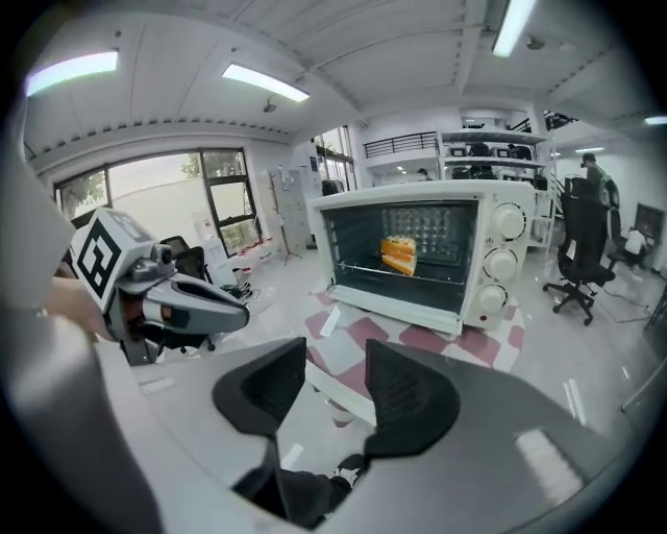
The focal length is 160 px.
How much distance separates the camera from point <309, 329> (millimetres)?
346 millimetres
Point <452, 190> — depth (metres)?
0.180 metres
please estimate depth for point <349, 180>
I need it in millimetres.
4843 millimetres
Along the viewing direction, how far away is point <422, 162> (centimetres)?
363.0 centimetres
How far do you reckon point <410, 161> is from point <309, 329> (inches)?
199.7 inches
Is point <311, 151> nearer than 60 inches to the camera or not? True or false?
false
